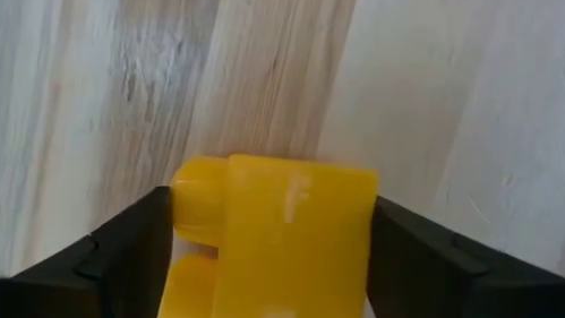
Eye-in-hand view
1. Please report the distance between the fingertips and the yellow brick at <290, 239>.
Distance is 2.1 cm.
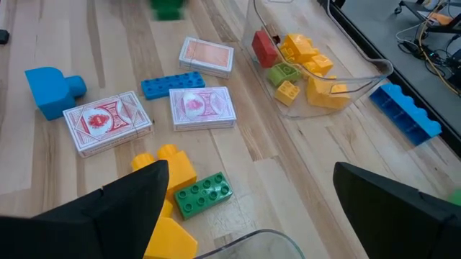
2. Please report the distance between the fingertips and the long blue brick at <174, 85>.
Distance is 29.4 cm.
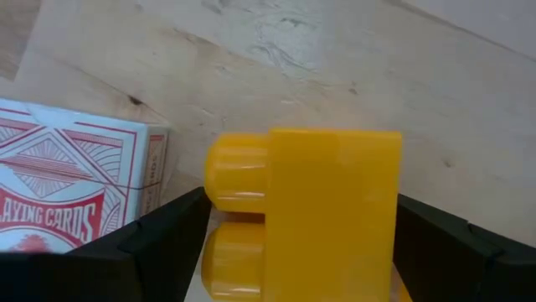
3. Please report the distance between the fingertips and the yellow brick at <314, 210>.
Distance is 3.1 cm.
